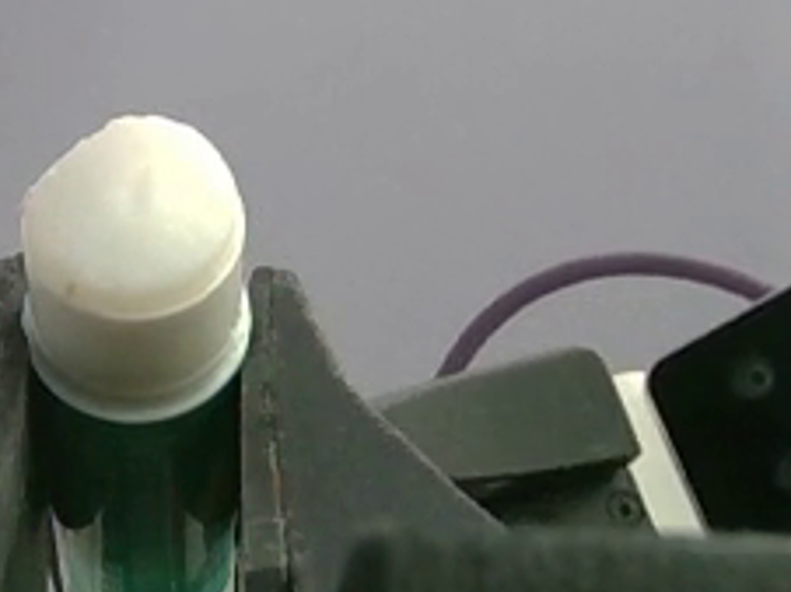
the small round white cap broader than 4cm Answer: No
